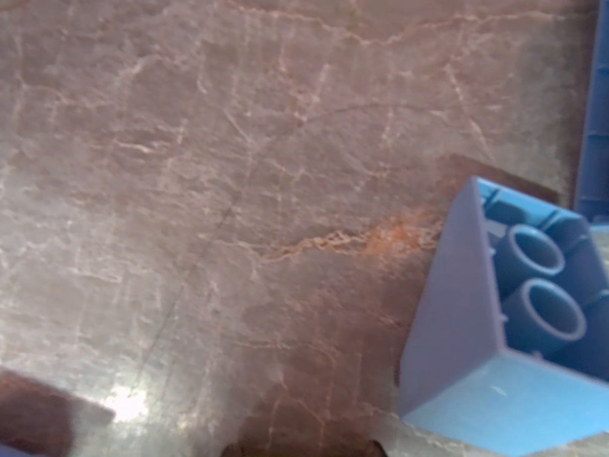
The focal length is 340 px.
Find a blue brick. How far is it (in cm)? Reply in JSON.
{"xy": [521, 401], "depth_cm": 6.4}
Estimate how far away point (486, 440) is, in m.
0.078
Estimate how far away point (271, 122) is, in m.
0.092
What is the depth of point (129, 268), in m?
0.094
